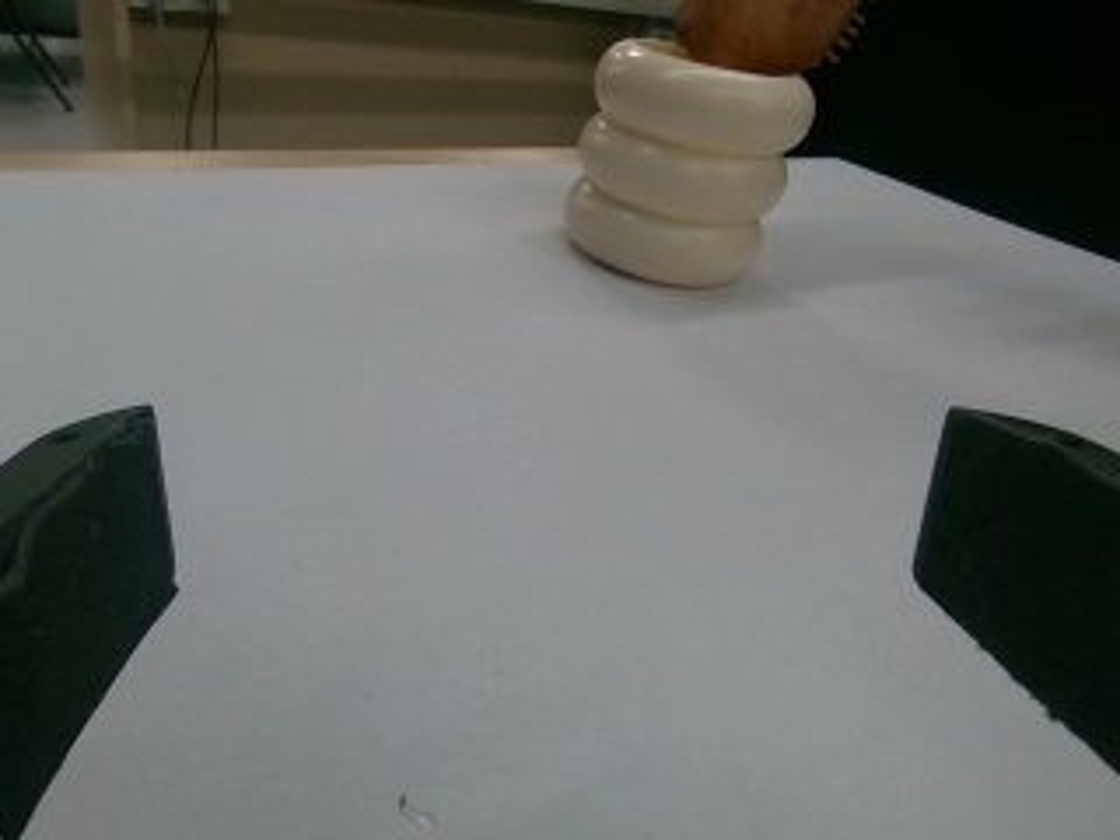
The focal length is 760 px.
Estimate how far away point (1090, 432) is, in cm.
31.8
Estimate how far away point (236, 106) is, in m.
1.509
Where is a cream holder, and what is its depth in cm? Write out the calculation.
Position in the image: (694, 127)
Edge pixels: (653, 277), (711, 68)
Span in pixels = sqrt((711 - 653)^2 + (277 - 68)^2) = 217 px
Real span: about 9.4 cm
Depth = focal length * real span / span in pixels = 760 * 9.4 / 217 = 32.9 cm
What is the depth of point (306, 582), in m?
0.187
